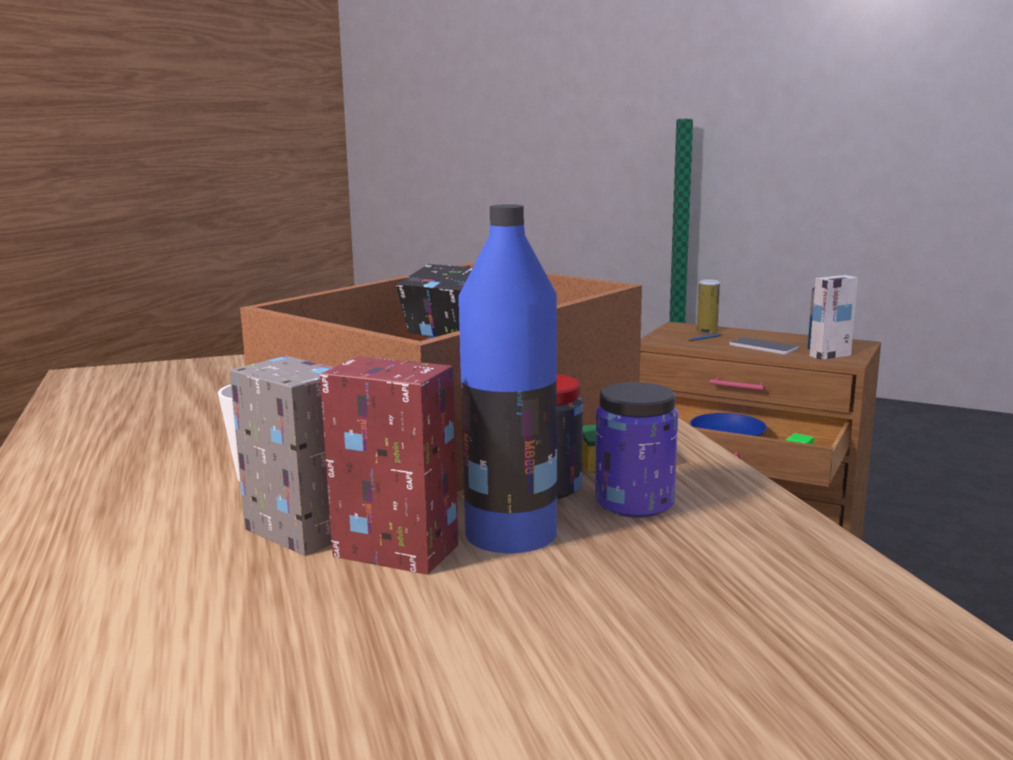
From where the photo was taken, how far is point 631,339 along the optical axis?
1.24 m

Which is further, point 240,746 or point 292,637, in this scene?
point 292,637

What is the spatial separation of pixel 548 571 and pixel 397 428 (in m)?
0.18

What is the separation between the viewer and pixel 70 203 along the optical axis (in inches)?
130.19

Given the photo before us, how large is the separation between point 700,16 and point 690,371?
1.97 m

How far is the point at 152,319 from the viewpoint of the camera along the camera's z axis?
3.69 meters

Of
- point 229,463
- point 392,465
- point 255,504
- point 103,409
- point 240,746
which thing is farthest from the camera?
point 103,409

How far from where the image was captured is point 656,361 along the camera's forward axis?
2.36 meters

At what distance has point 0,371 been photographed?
3149mm

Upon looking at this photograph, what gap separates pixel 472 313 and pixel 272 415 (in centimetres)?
20.4

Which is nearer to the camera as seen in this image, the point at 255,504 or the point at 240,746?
the point at 240,746

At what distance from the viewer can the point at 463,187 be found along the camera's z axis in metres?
4.37

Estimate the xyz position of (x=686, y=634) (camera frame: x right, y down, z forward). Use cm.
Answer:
(14.0, 19.7, 74.6)

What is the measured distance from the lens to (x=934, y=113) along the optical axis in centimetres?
341.0

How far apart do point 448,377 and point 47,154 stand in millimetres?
2887

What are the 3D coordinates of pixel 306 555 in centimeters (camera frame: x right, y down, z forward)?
(-18.4, 16.1, 88.4)

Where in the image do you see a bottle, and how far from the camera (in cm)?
(509, 392), 84.1 cm

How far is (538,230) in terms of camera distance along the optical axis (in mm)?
4249
